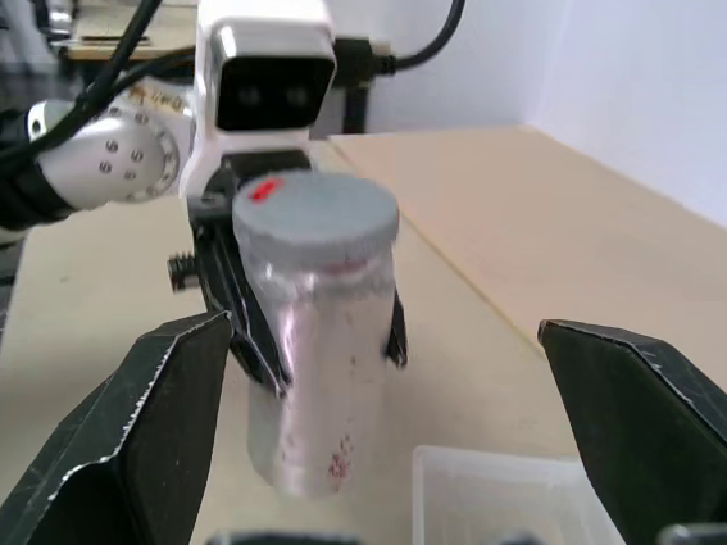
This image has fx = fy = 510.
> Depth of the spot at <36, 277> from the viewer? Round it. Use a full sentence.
The camera is separated from the spot at <36, 277> by 43 cm.
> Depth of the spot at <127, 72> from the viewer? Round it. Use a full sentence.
The camera is separated from the spot at <127, 72> by 21 cm.
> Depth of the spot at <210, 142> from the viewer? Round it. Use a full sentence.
The camera is separated from the spot at <210, 142> by 20 cm.
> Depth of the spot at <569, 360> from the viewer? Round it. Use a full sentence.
The camera is separated from the spot at <569, 360> by 9 cm.
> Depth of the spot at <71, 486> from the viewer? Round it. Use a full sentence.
The camera is separated from the spot at <71, 486> by 5 cm.
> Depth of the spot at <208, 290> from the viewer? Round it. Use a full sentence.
The camera is separated from the spot at <208, 290> by 19 cm.
